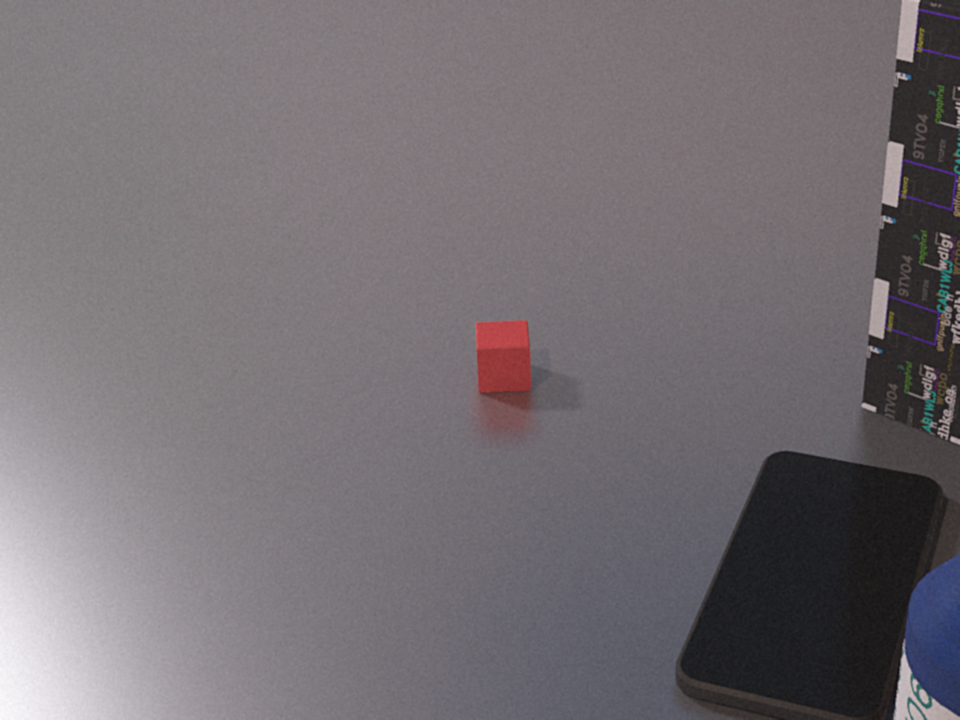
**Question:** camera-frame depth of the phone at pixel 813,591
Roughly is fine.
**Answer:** That's 618 mm.

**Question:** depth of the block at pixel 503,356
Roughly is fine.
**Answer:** That's 752 mm.

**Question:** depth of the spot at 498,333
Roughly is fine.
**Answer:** That's 760 mm.

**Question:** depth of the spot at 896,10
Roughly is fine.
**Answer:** That's 1182 mm.

